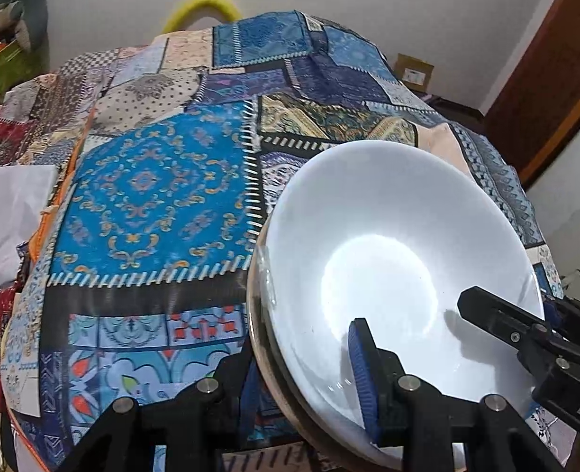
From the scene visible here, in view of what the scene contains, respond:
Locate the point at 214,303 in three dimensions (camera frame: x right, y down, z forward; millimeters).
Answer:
(-63, 55, 233)

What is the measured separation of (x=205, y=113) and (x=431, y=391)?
0.392m

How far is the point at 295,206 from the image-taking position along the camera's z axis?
0.110m

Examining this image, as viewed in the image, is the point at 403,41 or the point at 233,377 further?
the point at 403,41

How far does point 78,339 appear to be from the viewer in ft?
0.624

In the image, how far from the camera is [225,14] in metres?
1.150

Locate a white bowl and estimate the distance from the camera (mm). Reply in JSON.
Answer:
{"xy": [385, 252], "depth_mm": 153}

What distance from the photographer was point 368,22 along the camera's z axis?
51.08 inches

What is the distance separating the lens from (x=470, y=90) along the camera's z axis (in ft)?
5.803

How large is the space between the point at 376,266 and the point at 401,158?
5.8cm

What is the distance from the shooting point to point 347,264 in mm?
143

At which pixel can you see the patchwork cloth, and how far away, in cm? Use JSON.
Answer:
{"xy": [152, 196], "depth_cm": 29.0}

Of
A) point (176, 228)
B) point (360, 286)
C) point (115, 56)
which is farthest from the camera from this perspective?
point (115, 56)

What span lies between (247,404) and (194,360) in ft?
0.505

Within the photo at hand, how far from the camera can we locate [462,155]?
1.346ft

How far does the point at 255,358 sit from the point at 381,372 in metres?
0.042

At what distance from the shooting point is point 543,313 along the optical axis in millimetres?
108

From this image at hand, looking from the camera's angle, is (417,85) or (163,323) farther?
(417,85)

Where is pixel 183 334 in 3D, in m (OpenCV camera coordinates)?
(-0.088, 0.079, 0.217)
